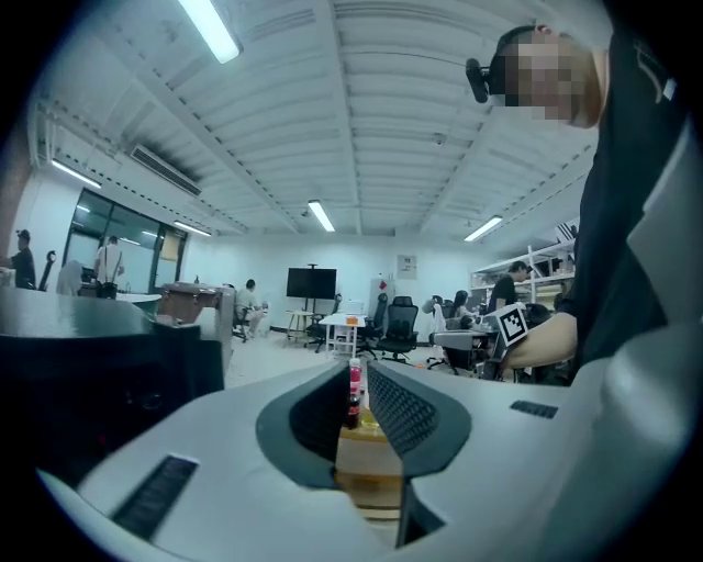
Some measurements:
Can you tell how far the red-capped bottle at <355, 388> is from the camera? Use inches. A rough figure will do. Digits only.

20

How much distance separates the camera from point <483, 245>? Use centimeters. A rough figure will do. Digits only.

399

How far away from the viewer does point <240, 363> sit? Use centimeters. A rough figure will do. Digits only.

201

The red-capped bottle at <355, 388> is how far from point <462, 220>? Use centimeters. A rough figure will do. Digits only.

407

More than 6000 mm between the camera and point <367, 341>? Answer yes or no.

No

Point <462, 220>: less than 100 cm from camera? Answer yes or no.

No

